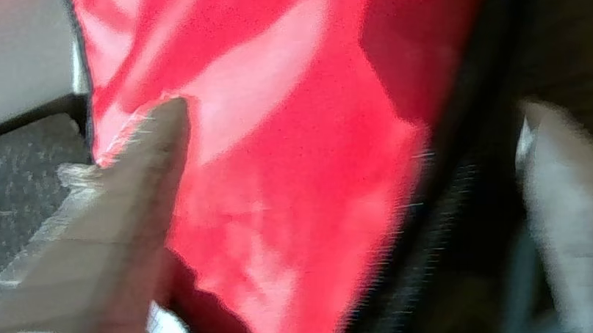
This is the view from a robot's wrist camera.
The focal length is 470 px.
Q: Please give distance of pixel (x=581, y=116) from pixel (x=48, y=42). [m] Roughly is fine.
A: About 0.44 meters.
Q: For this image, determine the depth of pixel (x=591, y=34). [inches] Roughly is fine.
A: Maybe 6 inches.
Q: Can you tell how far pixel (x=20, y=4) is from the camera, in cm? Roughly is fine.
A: The camera is 34 centimeters from pixel (x=20, y=4).
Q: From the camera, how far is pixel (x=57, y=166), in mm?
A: Maybe 656 millimeters.
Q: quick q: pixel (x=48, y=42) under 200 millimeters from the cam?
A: no
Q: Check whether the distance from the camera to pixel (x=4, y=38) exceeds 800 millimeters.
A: no
